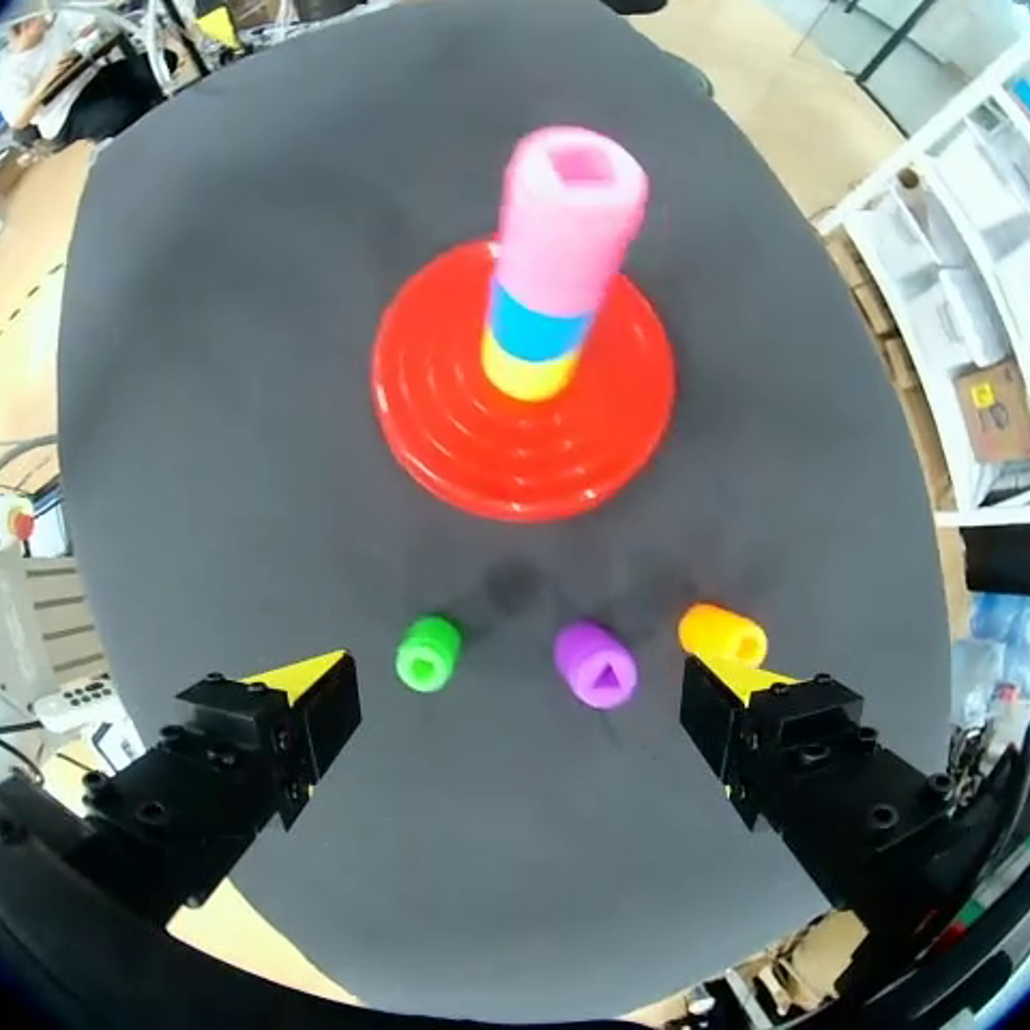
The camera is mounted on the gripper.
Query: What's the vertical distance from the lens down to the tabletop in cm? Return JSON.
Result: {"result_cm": 25.0}
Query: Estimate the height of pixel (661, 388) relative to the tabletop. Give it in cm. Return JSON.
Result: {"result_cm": 2.2}
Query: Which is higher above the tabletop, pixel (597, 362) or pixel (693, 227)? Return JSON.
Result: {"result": "pixel (597, 362)"}
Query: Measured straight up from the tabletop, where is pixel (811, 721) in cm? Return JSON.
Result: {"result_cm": 18.9}
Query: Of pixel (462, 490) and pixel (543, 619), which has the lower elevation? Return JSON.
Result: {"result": "pixel (543, 619)"}
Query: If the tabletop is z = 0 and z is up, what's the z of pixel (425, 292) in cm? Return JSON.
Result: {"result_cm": 2.2}
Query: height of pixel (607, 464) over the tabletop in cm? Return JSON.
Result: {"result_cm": 2.0}
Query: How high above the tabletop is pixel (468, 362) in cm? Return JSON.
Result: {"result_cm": 2.4}
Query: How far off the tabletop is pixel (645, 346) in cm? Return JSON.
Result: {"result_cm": 2.3}
